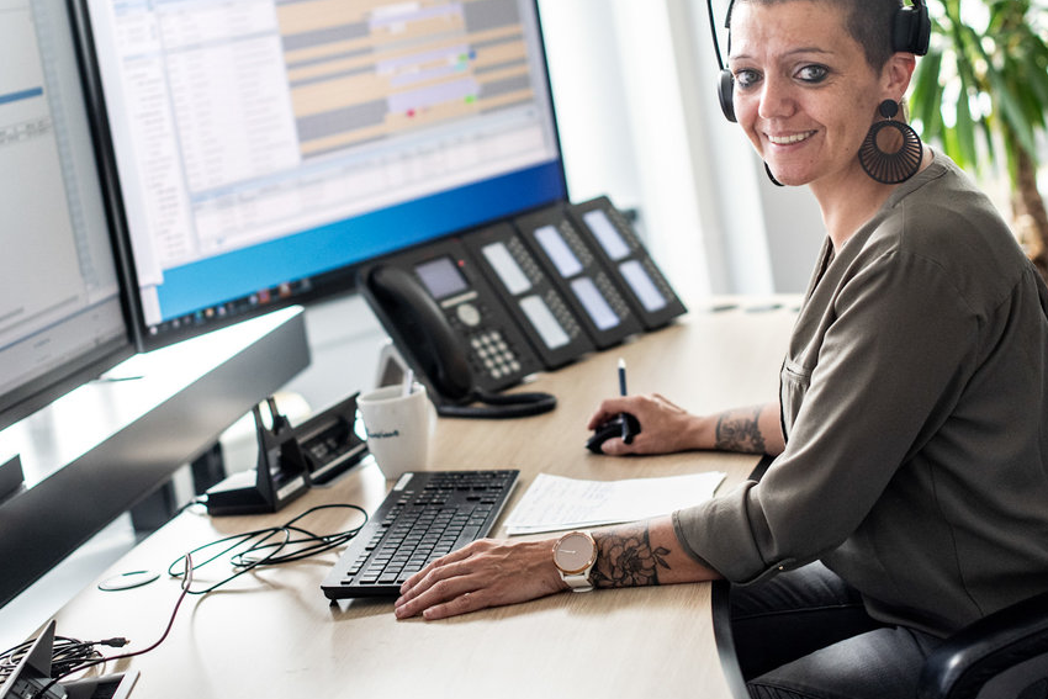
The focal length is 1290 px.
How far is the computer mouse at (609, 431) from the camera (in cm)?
157.8
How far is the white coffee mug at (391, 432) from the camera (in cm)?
155.3
